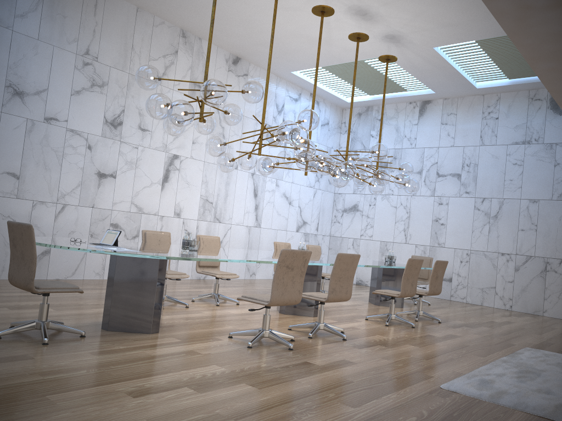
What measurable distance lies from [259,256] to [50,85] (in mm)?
4627

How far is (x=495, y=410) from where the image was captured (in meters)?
3.60

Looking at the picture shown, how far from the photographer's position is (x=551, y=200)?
10.5 meters

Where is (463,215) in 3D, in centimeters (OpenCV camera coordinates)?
(438, 13, 1169)

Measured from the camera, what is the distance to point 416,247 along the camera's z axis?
12364 millimetres

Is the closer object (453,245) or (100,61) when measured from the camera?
(100,61)

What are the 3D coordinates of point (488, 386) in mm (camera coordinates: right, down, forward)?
(1787, 1513, 4187)

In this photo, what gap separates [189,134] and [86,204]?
2.62 metres

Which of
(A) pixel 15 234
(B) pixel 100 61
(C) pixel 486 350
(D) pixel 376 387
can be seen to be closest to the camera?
(D) pixel 376 387

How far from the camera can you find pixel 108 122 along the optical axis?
858 centimetres

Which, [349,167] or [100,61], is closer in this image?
[349,167]

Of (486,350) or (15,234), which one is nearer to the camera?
(15,234)

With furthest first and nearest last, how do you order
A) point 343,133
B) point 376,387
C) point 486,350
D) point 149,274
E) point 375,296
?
point 343,133 > point 375,296 > point 486,350 > point 149,274 > point 376,387

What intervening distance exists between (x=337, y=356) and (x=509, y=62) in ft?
25.9

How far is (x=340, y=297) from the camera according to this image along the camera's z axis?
223 inches

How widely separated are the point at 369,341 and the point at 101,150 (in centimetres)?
566

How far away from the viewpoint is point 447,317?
8490 millimetres

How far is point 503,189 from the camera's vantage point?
1118 cm

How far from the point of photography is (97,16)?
8.32m

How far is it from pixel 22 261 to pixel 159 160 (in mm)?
5469

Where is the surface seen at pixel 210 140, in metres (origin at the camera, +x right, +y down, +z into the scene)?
(-0.93, -0.93, 6.41)

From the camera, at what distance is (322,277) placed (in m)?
9.55

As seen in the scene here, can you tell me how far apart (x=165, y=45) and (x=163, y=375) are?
292 inches
